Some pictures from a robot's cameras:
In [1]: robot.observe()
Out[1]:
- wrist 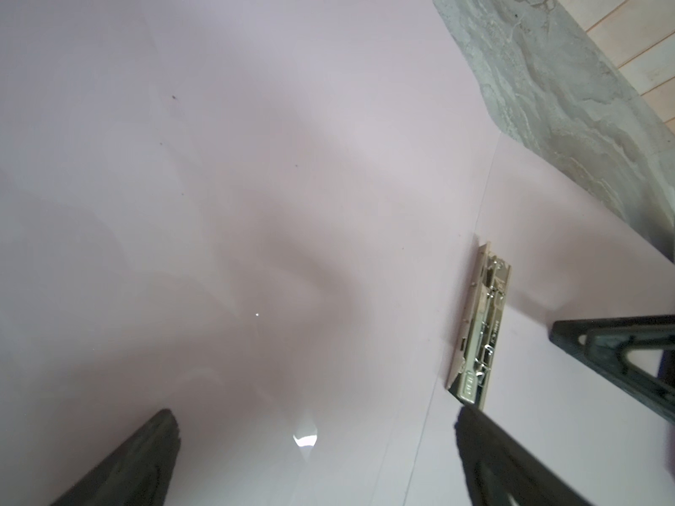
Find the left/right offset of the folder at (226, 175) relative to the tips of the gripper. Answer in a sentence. The horizontal offset in the image from the tool tip to the folder at (226, 175) is 4.2 cm to the left.
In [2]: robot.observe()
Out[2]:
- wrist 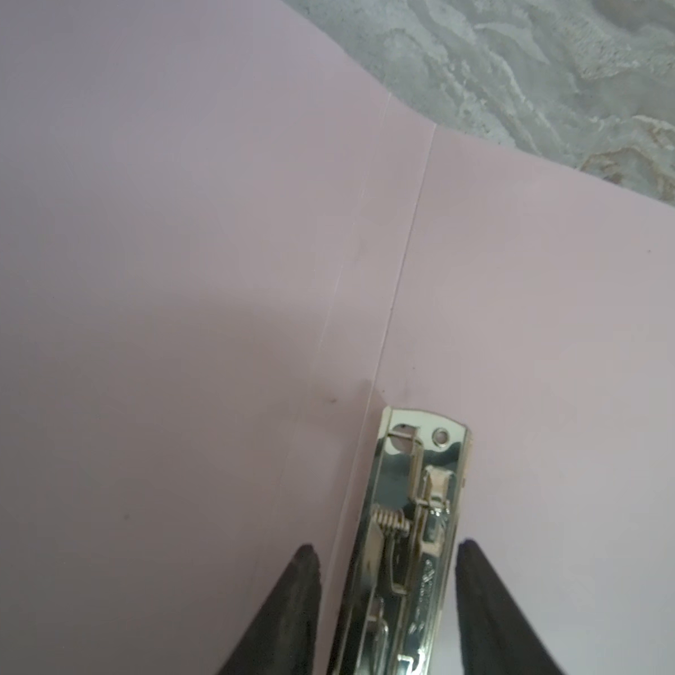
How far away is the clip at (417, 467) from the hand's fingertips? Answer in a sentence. The clip at (417, 467) lies roughly 3.3 cm from the fingertips.
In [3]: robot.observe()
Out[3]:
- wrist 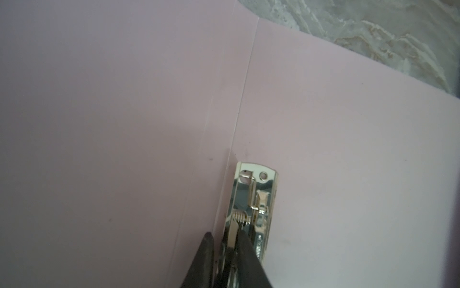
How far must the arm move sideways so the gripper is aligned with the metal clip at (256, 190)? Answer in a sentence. In the left-right direction, the metal clip at (256, 190) is displaced from the claw by 2.1 cm to the right.
